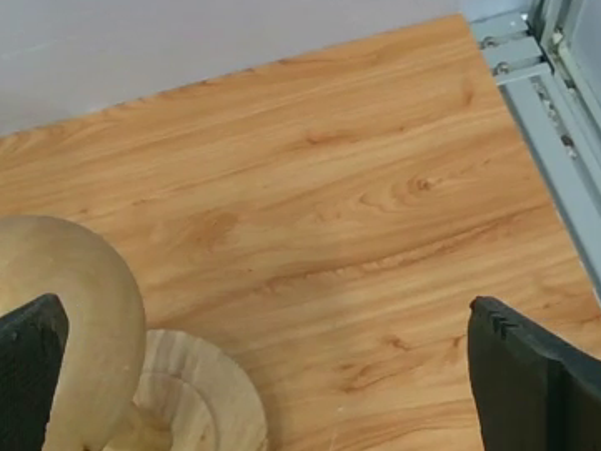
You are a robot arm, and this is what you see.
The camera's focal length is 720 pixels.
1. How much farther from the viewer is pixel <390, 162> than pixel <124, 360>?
27.8 cm
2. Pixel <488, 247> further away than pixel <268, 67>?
no
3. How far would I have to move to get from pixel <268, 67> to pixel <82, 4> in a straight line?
16.2 cm
